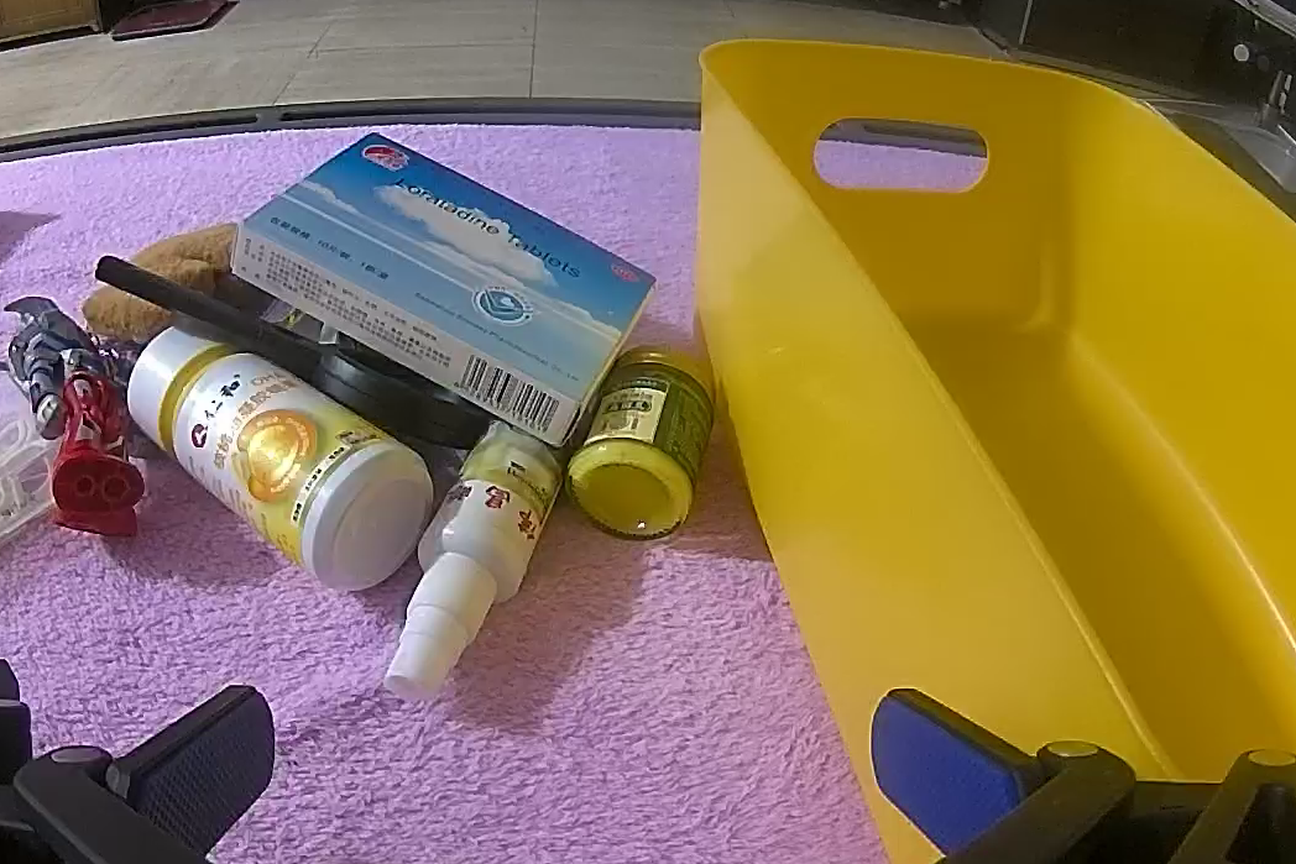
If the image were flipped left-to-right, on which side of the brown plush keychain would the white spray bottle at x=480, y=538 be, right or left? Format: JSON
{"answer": "left"}
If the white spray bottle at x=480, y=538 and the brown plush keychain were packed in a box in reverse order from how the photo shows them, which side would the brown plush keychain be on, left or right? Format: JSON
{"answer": "right"}
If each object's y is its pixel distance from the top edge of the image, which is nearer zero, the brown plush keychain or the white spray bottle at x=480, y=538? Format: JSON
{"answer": "the brown plush keychain"}
